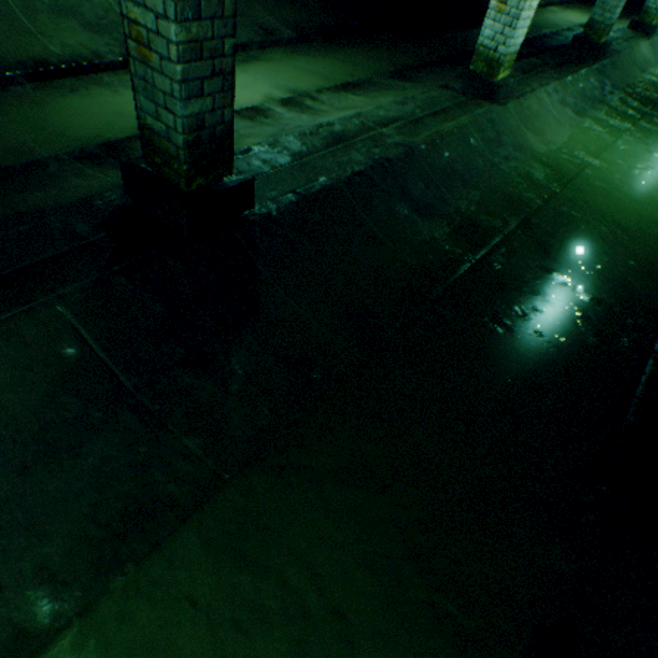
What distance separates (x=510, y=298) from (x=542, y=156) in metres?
3.16

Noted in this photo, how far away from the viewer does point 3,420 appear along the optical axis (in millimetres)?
2317

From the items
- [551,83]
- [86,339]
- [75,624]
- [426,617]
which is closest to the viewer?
[75,624]

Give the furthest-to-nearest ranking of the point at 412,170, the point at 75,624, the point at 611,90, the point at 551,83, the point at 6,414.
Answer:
1. the point at 611,90
2. the point at 551,83
3. the point at 412,170
4. the point at 6,414
5. the point at 75,624

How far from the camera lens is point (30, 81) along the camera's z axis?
18.4ft

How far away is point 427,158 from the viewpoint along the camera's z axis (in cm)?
512

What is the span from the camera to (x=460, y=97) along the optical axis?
6439mm

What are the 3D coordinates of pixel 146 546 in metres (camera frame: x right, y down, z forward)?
(-0.84, 1.02, 2.13)

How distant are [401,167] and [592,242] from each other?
2387mm

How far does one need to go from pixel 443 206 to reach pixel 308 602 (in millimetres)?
3920

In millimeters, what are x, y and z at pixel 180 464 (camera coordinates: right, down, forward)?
(-771, 718, 2443)

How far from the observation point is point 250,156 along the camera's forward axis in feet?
14.0

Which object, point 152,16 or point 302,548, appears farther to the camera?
point 152,16

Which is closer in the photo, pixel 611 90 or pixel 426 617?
pixel 426 617

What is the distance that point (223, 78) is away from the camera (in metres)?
3.02

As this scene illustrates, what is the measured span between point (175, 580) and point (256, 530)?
439mm

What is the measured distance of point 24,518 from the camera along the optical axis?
2.11 m

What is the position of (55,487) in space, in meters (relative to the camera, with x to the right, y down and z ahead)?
(-1.29, 0.76, 2.23)

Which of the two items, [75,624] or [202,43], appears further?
[202,43]

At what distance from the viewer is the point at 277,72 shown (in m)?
7.28

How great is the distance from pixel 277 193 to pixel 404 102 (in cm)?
290

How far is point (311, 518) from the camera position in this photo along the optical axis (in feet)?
8.08

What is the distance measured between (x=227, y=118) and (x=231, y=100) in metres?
0.10
